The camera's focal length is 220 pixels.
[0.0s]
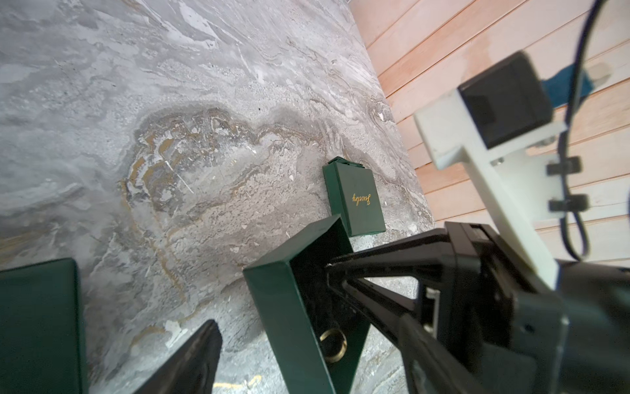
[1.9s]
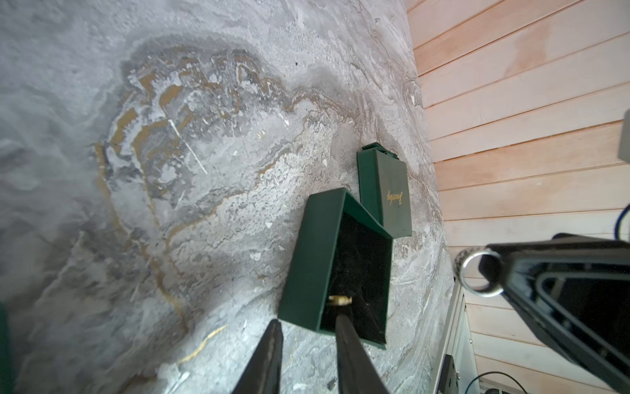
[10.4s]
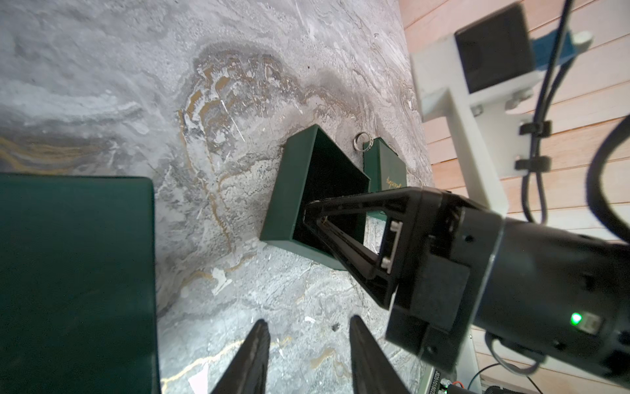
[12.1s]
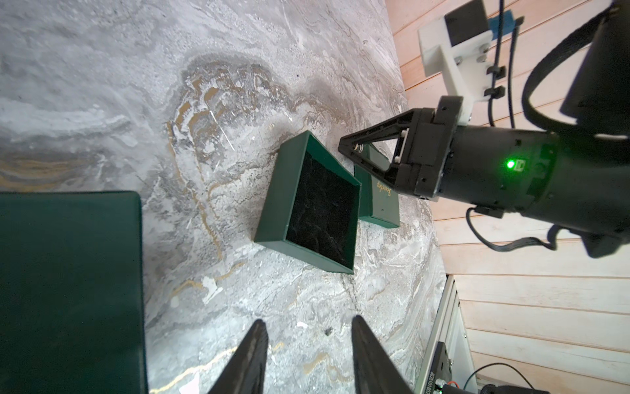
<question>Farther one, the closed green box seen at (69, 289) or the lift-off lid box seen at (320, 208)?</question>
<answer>lift-off lid box</answer>
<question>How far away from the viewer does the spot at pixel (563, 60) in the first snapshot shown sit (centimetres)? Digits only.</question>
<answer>37.8</answer>
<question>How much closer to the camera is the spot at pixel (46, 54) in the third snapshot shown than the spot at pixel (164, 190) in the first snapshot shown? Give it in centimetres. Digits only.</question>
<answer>6.1</answer>
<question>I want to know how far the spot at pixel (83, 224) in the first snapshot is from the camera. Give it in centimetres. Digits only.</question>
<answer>11.8</answer>
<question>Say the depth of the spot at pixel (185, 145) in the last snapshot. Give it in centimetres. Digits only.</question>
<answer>12.9</answer>
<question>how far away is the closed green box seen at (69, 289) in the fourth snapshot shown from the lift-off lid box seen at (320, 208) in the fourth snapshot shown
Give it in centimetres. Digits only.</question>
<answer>14.7</answer>
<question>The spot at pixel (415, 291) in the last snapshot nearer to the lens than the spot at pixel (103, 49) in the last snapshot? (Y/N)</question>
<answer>N</answer>
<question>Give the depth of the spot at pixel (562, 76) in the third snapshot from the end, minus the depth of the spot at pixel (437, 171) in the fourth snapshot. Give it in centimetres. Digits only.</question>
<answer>22.0</answer>
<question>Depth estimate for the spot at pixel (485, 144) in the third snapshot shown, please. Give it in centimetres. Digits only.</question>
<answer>10.5</answer>
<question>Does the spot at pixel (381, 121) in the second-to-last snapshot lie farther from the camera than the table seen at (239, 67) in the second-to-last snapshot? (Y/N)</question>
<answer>Y</answer>
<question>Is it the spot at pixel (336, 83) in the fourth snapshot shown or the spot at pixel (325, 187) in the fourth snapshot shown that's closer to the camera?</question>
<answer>spot at pixel (325, 187) in the fourth snapshot shown</answer>
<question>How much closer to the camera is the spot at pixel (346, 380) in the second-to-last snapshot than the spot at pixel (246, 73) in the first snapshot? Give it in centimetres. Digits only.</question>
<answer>3.1</answer>
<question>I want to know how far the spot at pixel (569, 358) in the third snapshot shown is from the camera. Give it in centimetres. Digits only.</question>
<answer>8.5</answer>
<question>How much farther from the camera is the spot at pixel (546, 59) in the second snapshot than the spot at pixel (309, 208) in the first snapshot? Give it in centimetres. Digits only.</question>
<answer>13.6</answer>
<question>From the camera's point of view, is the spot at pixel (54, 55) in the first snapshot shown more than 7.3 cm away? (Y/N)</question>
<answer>Y</answer>
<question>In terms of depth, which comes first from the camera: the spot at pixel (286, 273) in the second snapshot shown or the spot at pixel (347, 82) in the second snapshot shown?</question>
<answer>spot at pixel (286, 273) in the second snapshot shown</answer>
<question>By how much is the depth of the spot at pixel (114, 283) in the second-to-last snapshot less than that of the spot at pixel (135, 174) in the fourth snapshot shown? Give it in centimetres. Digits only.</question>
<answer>4.0</answer>
